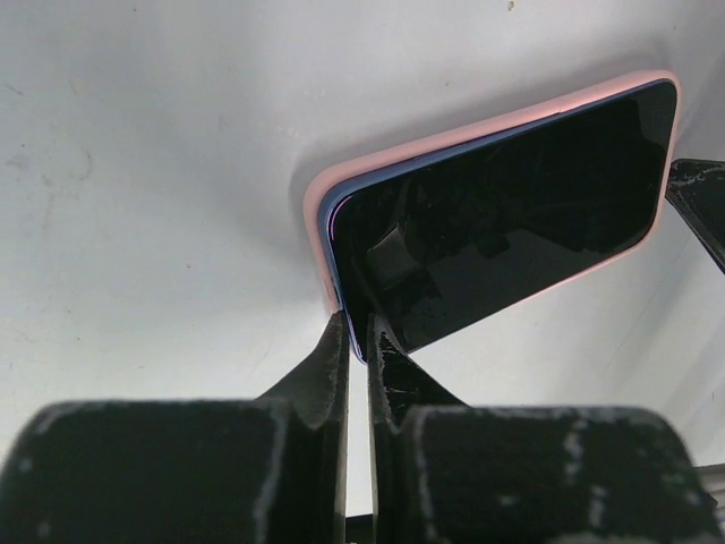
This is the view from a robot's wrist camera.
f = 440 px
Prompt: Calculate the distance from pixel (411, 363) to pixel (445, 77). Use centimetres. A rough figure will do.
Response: About 9 cm

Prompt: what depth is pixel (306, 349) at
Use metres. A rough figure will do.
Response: About 0.17 m

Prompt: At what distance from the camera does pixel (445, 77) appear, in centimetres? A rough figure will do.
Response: About 14 cm

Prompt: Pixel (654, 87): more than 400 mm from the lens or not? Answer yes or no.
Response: No

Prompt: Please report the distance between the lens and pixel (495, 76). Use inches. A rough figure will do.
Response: About 6 in

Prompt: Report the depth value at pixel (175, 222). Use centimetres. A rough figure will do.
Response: About 13 cm

